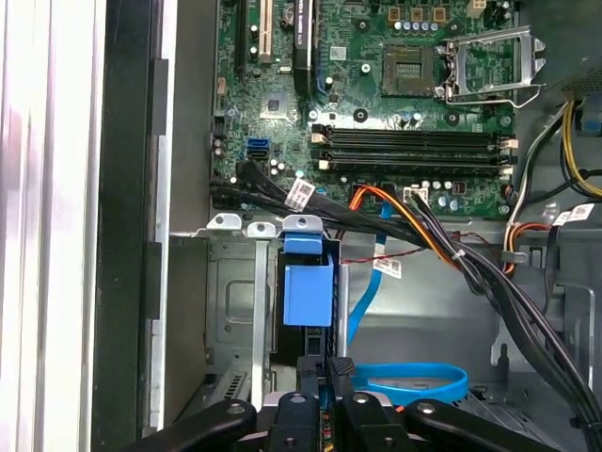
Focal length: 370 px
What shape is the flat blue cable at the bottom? It is bent into a flattened loop.
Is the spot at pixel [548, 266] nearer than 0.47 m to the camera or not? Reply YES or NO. YES.
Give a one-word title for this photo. Electronics
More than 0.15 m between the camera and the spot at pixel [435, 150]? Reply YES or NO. YES.
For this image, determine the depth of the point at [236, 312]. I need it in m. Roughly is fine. 0.32
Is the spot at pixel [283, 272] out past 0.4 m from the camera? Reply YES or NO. NO.
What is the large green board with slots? A computer motherboard
